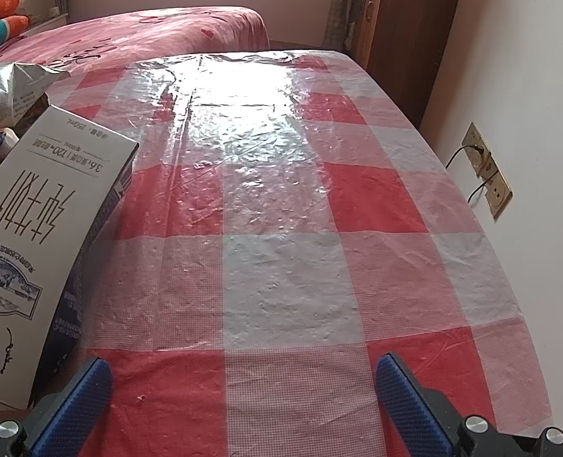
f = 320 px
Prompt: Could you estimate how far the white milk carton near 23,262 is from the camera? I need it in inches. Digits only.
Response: 3.4

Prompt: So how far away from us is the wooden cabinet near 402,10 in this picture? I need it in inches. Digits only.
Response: 39.5

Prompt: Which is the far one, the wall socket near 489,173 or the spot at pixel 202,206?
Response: wall socket near 489,173

